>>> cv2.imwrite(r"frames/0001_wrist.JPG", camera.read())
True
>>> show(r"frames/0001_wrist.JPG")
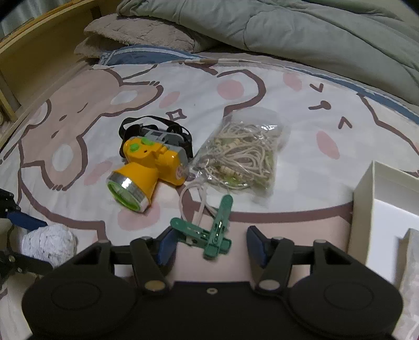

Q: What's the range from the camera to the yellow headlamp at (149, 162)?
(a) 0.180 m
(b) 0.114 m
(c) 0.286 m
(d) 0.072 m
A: (a) 0.180 m
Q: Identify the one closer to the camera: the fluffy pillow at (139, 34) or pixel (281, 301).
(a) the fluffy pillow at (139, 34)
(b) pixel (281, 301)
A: (b) pixel (281, 301)
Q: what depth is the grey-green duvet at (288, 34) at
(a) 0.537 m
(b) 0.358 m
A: (b) 0.358 m
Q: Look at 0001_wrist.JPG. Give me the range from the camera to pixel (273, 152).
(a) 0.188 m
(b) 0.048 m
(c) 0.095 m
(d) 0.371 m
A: (a) 0.188 m
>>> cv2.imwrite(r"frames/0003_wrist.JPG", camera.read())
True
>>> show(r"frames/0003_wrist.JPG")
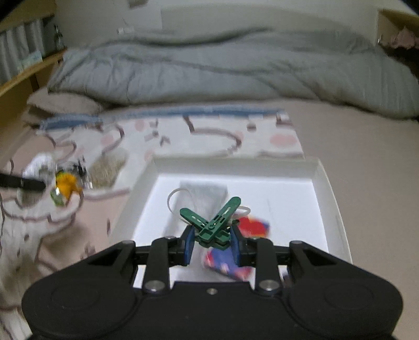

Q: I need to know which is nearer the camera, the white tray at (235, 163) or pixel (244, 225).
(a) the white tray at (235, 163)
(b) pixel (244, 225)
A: (b) pixel (244, 225)
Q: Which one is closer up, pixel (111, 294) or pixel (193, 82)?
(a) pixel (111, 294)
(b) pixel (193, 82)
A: (a) pixel (111, 294)
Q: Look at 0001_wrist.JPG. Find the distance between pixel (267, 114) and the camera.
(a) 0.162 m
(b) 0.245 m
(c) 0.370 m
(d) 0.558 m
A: (b) 0.245 m
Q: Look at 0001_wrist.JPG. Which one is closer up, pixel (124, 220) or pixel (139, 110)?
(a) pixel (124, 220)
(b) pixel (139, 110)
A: (a) pixel (124, 220)
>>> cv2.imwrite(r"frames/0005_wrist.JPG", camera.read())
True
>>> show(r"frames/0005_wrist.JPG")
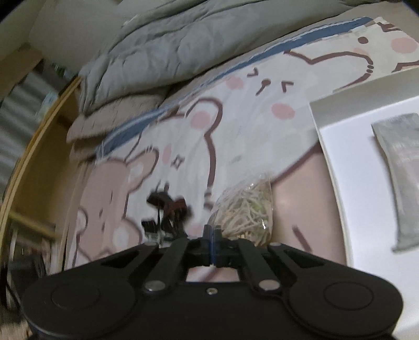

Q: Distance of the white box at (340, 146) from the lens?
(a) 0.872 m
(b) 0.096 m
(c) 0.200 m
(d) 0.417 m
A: (c) 0.200 m
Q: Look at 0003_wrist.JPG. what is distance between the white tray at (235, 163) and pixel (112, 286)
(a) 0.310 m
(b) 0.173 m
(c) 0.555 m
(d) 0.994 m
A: (a) 0.310 m
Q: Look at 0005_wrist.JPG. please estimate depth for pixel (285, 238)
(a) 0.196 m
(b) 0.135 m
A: (a) 0.196 m
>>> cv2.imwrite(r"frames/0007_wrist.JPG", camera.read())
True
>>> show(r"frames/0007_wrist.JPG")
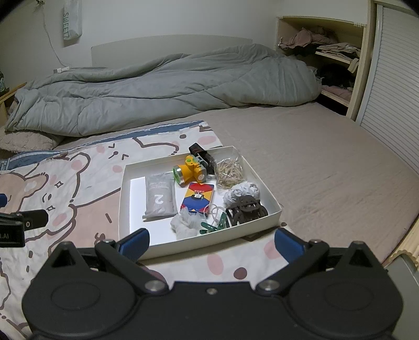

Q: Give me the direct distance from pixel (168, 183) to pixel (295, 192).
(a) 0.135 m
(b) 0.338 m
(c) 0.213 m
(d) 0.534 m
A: (b) 0.338 m
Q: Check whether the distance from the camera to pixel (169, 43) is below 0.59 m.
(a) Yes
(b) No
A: (b) No
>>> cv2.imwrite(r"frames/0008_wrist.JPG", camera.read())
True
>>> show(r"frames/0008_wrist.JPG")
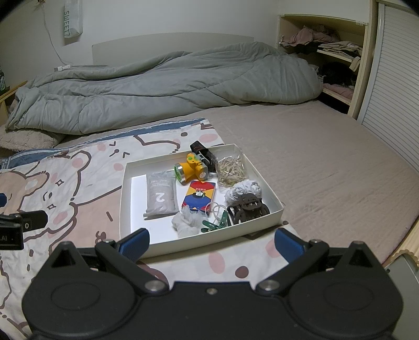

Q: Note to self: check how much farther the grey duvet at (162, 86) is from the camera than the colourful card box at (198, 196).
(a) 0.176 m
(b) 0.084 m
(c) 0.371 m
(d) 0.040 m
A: (c) 0.371 m
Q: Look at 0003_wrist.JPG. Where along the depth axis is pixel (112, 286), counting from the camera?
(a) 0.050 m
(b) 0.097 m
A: (a) 0.050 m
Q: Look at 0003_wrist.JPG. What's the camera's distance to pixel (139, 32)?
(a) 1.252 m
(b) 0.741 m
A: (b) 0.741 m
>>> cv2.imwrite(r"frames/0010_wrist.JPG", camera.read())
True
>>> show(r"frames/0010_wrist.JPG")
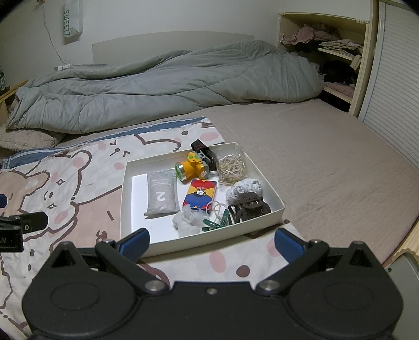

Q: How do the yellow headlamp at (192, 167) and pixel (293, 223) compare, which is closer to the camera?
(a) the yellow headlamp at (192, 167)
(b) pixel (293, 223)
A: (b) pixel (293, 223)
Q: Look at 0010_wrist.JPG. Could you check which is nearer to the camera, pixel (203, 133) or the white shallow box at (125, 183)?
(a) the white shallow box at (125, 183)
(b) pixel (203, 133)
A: (a) the white shallow box at (125, 183)
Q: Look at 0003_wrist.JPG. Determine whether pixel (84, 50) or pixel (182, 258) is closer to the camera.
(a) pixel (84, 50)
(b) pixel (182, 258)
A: (b) pixel (182, 258)
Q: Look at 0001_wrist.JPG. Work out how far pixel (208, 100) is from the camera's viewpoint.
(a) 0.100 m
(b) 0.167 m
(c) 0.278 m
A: (c) 0.278 m
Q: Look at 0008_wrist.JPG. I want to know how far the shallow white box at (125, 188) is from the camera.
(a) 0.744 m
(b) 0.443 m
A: (b) 0.443 m
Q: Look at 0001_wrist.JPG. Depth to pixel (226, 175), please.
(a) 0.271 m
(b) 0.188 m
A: (b) 0.188 m
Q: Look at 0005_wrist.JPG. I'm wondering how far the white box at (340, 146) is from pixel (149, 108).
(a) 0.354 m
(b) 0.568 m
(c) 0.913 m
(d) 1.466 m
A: (b) 0.568 m
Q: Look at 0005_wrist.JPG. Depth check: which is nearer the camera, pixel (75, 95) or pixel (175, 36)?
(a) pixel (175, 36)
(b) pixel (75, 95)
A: (a) pixel (175, 36)
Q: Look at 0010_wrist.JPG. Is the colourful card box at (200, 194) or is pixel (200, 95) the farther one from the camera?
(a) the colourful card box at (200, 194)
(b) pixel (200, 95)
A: (b) pixel (200, 95)
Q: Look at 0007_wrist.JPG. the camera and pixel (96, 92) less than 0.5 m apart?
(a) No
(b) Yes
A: (a) No
